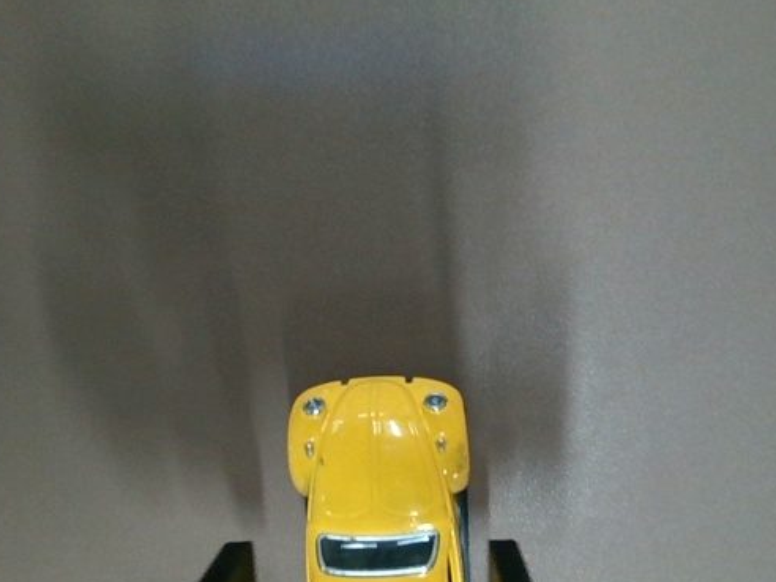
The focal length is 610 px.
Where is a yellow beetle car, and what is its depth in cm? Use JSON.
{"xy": [379, 442], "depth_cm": 14.6}
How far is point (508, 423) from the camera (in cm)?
17.3
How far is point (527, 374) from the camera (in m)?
0.171
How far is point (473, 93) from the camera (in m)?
0.158
